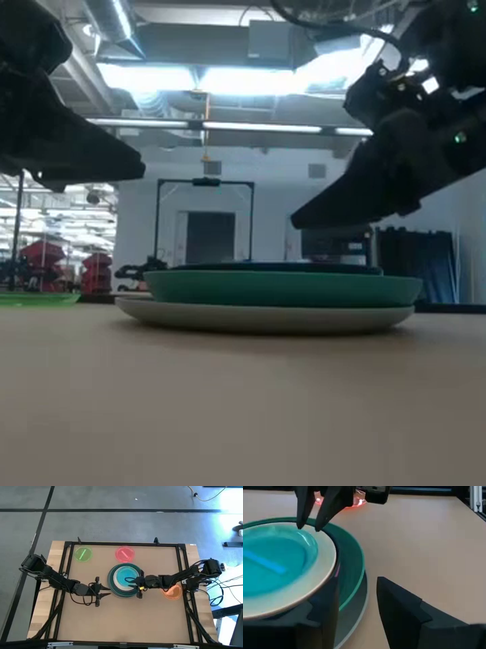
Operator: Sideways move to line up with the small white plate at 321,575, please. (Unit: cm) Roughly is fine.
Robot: 3 centimeters left
